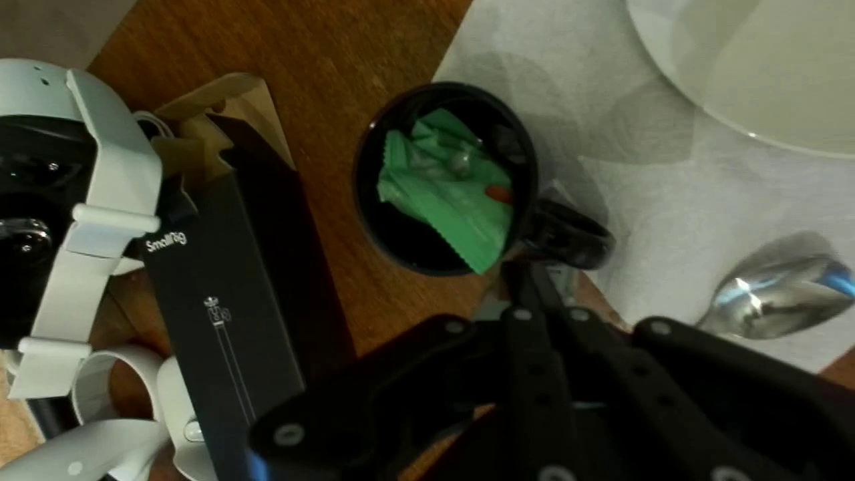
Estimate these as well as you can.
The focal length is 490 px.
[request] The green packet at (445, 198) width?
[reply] around 0.072 m
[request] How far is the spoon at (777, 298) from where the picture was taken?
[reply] around 0.238 m
